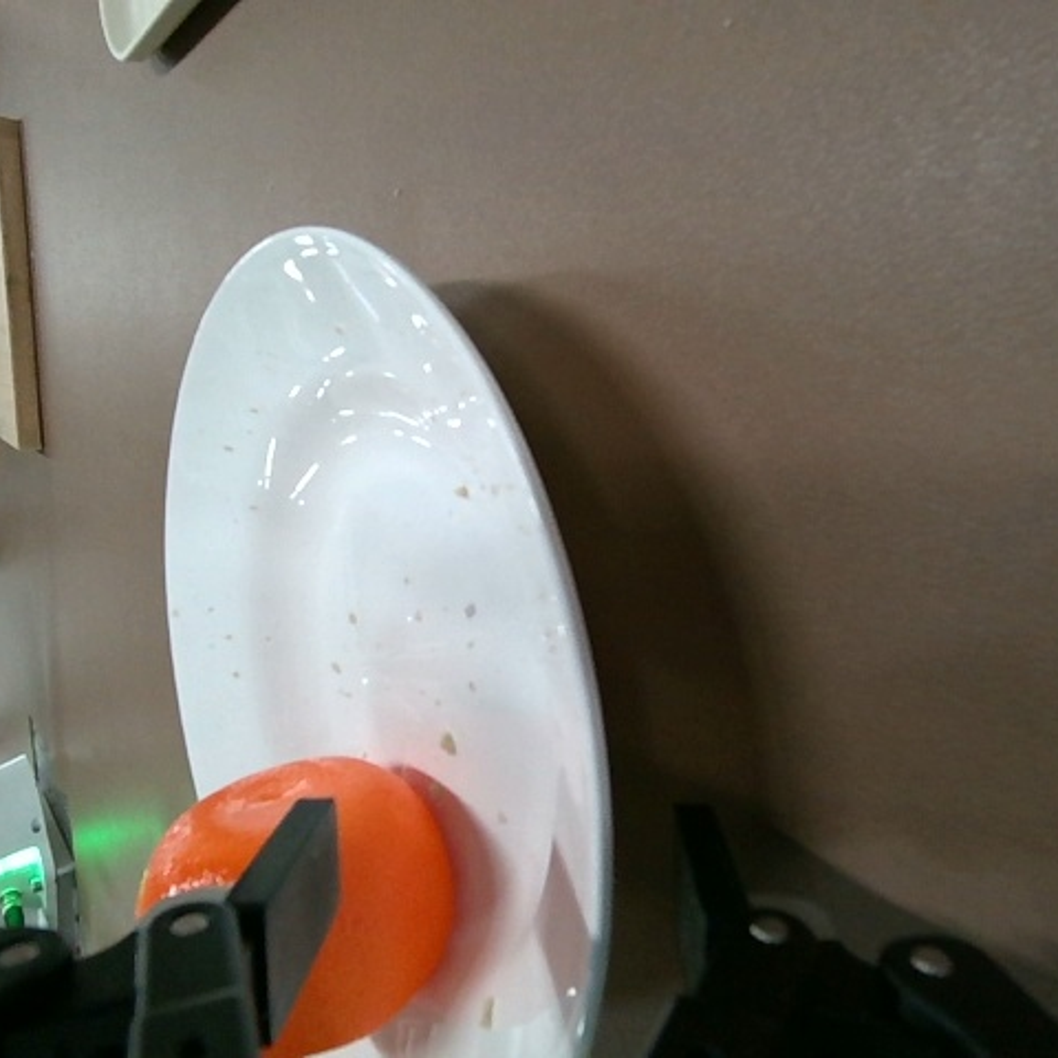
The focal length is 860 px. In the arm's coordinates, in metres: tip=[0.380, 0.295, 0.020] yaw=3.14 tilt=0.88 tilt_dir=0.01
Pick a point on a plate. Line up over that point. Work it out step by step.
Plate: at (362, 574)
Where the gripper would land: (554, 823)
Offset right in the picture ≈ -0.093 m
Offset up in the picture ≈ 0.038 m
Picture right, in the arm's axes = (cos(yaw), sin(yaw)) = (cos(3.14), sin(3.14)) = (-1.000, 0.002)
Picture up, in the arm's axes = (-sin(yaw), cos(yaw)) = (-0.002, -1.000)
Move = offset right × picture right + offset up × picture up = -0.093 × (-1.000, 0.002) + 0.038 × (-0.002, -1.000) = (0.093, -0.038) m
New position = tip + move = (0.380, 0.295) + (0.093, -0.038) = (0.473, 0.257) m
Distance to move = √(0.093² + (-0.038)²) = 0.100 m
Lined up before moving (within 0.02 m)? 0.100 ≥ 0.02, so no
